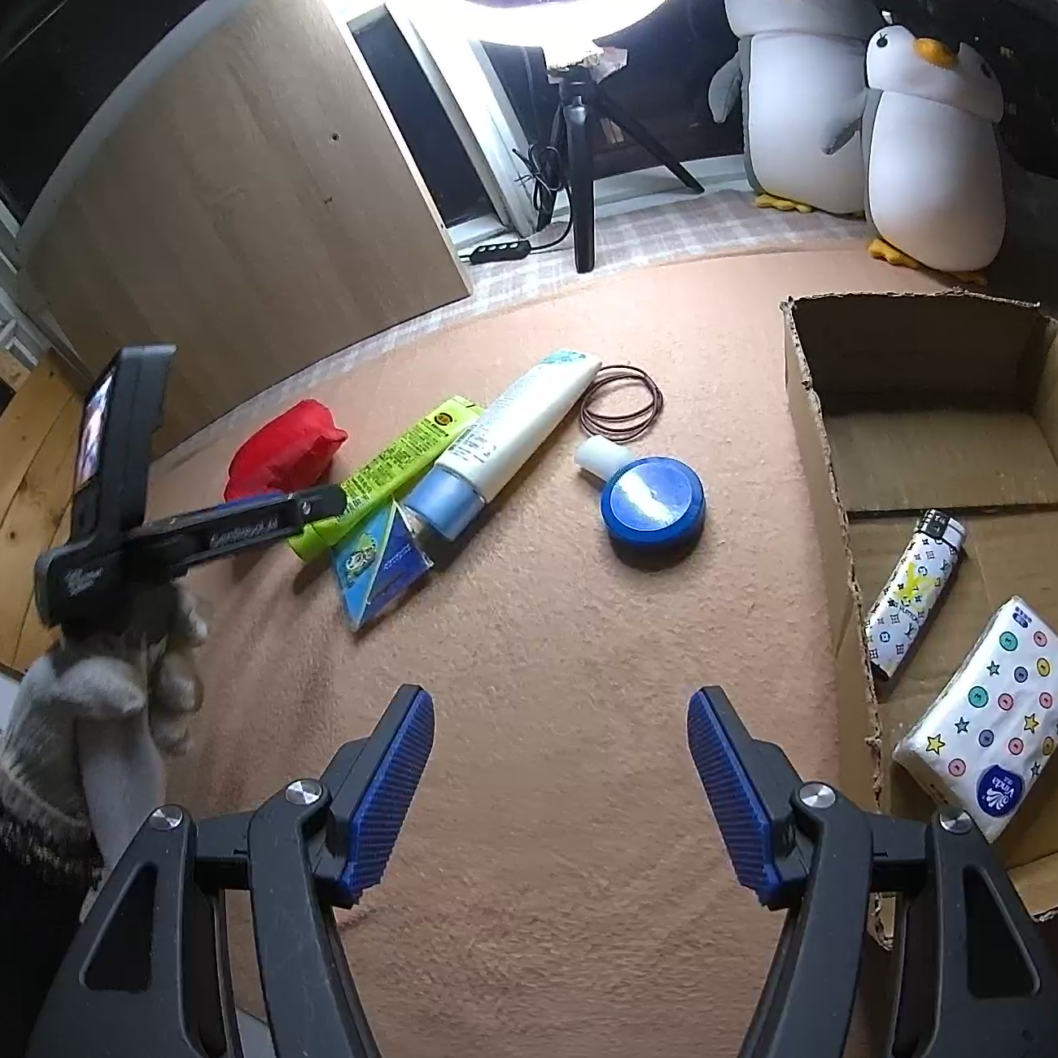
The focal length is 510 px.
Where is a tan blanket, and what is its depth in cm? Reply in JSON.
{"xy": [557, 905], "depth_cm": 17.3}
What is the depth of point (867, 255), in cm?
28.8
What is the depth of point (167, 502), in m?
0.473
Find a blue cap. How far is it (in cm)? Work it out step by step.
Position in the image: (440, 497)
Edge pixels: (428, 522), (463, 479)
Span in pixels = sqrt((463 - 428)^2 + (522 - 479)^2) = 55 px
True span: about 2.9 cm
Distance = focal length * true span / span in pixels = 510 * 2.9 / 55 = 26.9 cm
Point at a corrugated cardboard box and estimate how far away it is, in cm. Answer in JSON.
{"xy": [969, 405], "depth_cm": 20.0}
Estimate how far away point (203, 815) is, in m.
0.249
